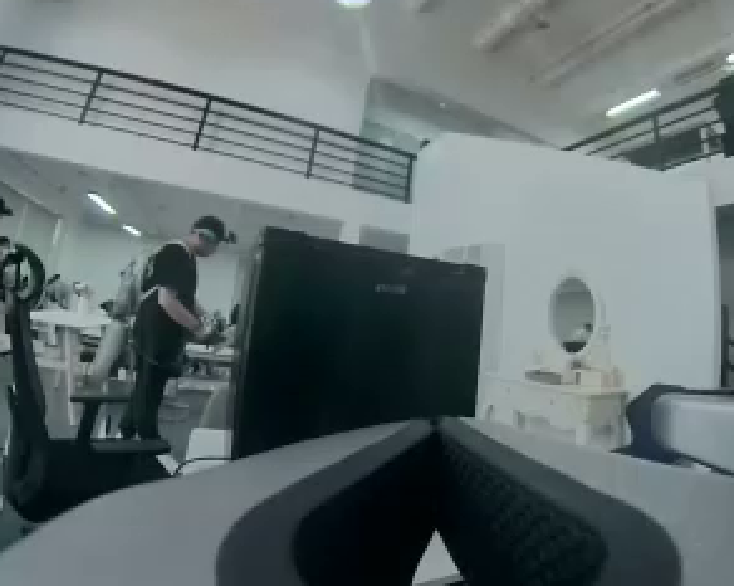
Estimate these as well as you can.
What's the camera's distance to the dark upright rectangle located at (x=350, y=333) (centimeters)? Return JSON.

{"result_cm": 61}

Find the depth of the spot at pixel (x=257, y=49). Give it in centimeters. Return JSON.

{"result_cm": 450}

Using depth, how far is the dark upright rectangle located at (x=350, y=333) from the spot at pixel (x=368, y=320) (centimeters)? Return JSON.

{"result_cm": 3}

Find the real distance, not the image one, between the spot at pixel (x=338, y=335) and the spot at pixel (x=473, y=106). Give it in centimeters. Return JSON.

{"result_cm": 591}

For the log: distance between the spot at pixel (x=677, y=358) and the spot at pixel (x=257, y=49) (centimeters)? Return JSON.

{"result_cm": 570}

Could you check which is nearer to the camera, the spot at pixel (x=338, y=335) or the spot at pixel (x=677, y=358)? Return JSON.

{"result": "spot at pixel (x=338, y=335)"}

